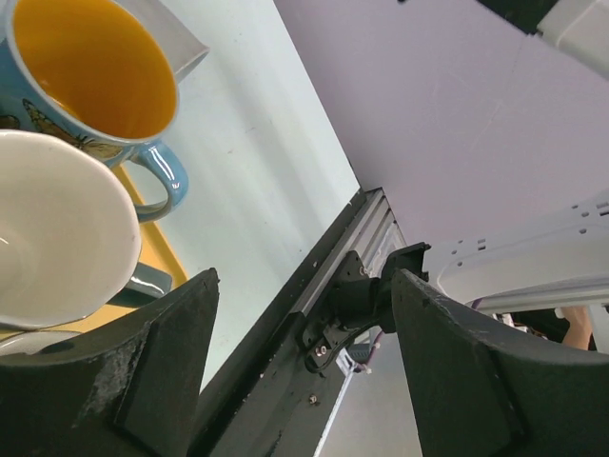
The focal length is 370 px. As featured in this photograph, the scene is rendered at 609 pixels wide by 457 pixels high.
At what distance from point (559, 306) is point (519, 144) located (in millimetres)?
319

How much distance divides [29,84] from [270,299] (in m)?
0.31

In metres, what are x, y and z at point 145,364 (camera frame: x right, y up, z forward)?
(-0.037, -0.030, 0.084)

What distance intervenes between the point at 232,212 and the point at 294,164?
15.1 cm

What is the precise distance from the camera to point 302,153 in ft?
1.77

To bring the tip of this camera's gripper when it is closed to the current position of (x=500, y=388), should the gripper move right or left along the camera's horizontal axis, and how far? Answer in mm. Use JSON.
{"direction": "right", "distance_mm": 36}

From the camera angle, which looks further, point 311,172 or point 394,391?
point 394,391

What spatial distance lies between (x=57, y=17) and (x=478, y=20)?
0.56 meters

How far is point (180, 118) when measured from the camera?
0.37 m

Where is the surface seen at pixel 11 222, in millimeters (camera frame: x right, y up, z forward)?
(-175, 5, 217)

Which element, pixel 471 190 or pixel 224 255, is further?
pixel 471 190

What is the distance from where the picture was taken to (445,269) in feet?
1.27

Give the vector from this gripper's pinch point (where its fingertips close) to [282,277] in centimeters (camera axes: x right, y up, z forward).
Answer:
(-2.9, -3.7, 29.5)

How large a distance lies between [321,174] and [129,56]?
37.1cm

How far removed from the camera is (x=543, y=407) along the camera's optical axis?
0.06 m

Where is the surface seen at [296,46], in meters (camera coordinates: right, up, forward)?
(-0.021, 0.336, 0.671)

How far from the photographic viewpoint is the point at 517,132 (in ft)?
1.97

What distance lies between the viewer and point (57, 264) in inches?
8.31

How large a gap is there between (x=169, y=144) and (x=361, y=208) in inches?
16.00

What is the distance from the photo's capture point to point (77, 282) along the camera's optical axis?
19.0cm

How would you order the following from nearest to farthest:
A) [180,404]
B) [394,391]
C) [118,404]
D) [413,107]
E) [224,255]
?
[118,404] < [180,404] < [224,255] < [394,391] < [413,107]

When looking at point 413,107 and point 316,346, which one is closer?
point 316,346

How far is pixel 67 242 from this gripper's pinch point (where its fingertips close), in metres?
0.14

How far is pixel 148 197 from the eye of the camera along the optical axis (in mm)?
323

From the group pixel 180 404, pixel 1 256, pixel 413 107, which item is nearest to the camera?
pixel 180 404

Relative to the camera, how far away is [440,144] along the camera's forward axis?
0.66m

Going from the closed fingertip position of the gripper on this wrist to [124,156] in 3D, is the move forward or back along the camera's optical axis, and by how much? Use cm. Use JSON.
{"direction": "forward", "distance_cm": 5.9}
